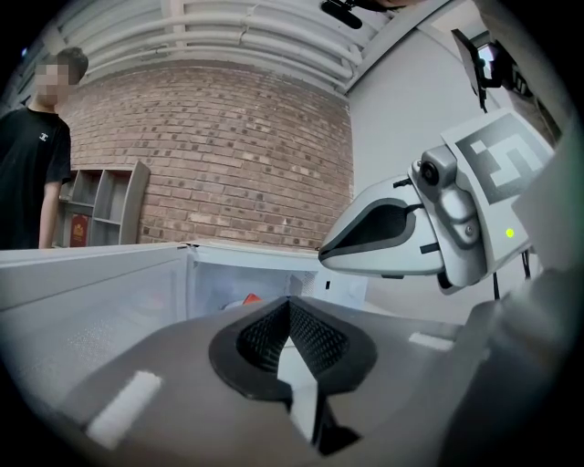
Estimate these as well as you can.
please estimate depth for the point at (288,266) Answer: 291 millimeters
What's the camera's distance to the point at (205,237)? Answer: 664 millimeters
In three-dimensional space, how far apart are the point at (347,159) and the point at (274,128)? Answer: 621 millimeters
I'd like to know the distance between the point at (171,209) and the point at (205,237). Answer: 254 millimeters
